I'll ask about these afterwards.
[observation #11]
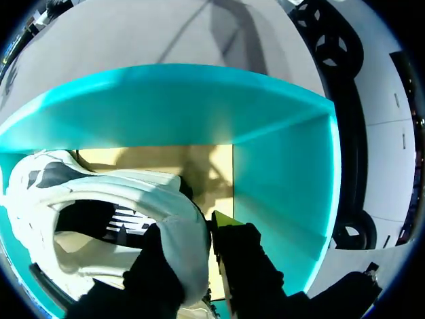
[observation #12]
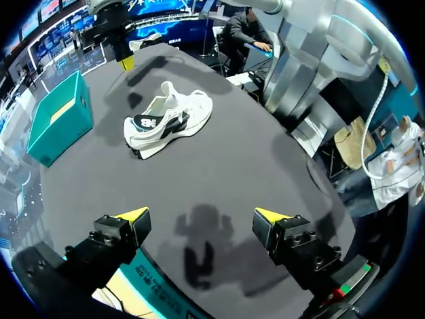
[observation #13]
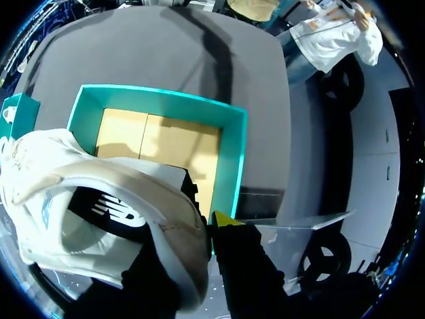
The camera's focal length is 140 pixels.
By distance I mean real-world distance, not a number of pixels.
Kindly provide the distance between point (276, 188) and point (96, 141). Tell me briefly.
The distance from point (276, 188) to point (96, 141) is 23.3 inches.

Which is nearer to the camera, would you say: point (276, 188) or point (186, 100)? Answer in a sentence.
In the comparison between point (276, 188) and point (186, 100), the closer to the camera is point (186, 100).

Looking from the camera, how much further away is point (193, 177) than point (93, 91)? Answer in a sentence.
The depth of point (193, 177) exceeds that of point (93, 91) by 6.6 inches.

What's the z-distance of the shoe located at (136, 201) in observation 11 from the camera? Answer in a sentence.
The camera is separated from the shoe located at (136, 201) in observation 11 by 2.7 inches.

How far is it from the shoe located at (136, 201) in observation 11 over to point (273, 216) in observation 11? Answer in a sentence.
As the crow flies, the shoe located at (136, 201) in observation 11 to point (273, 216) in observation 11 is 3.9 inches.

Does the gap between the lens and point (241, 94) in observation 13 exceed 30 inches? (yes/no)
no

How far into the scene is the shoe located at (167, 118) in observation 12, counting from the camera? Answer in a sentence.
The image puts the shoe located at (167, 118) in observation 12 at a depth of 12.8 inches.

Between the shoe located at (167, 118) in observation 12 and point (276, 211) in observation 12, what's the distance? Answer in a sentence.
Measured in 3D, the distance from the shoe located at (167, 118) in observation 12 to point (276, 211) in observation 12 is 14.8 inches.

